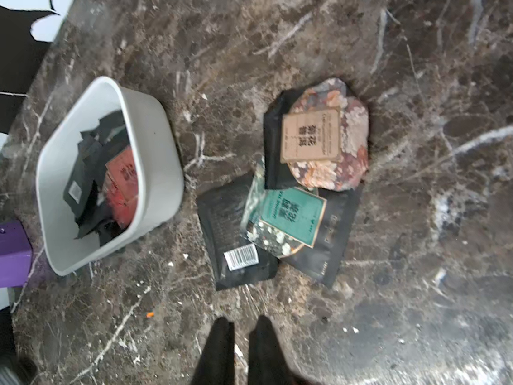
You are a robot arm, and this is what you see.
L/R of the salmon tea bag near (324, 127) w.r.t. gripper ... right
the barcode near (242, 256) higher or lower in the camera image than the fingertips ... higher
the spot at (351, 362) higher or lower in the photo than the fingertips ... lower
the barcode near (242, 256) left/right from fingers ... right 0.4 centimeters
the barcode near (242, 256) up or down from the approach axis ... down
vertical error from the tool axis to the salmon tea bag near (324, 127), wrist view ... up 0.2 centimeters
